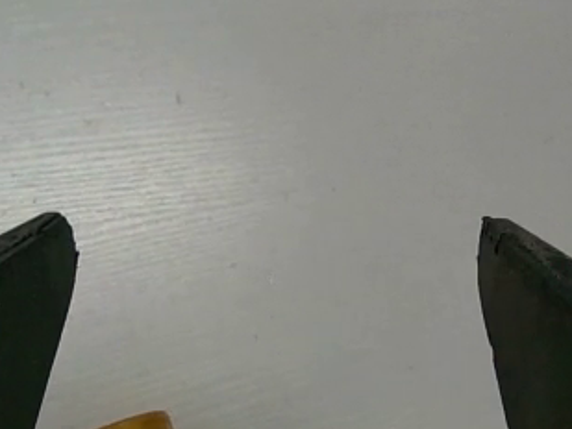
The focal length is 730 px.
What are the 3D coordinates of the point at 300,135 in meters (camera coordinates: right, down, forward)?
(0.008, -0.041, 0.370)

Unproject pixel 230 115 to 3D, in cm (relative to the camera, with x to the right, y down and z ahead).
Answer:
(-2.7, -5.0, 36.0)

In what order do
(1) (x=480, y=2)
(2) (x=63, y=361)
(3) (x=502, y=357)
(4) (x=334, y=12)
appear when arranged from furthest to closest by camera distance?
(1) (x=480, y=2)
(4) (x=334, y=12)
(2) (x=63, y=361)
(3) (x=502, y=357)

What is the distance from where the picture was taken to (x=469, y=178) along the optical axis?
397mm

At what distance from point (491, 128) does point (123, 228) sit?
8.33 inches

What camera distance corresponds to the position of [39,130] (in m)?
0.330

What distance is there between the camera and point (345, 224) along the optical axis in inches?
14.55

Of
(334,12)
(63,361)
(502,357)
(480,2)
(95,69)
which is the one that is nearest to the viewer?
(502,357)

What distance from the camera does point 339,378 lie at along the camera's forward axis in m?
0.355

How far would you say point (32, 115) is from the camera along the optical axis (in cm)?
33.0

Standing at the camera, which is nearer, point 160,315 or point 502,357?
point 502,357

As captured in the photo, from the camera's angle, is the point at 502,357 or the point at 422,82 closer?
the point at 502,357

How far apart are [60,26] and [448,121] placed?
210mm

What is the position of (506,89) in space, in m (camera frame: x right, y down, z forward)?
(0.128, -0.073, 0.416)

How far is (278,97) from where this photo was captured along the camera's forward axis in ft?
1.212

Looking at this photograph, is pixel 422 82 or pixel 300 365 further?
pixel 422 82

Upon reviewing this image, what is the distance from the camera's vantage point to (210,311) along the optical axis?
34.1 centimetres

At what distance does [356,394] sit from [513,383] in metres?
0.237

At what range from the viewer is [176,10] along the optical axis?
360 millimetres

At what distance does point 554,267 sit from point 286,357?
24.8 centimetres

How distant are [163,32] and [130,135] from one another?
5.6 cm

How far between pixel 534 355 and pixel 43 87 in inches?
10.92

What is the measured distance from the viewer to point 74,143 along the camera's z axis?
1.095 ft
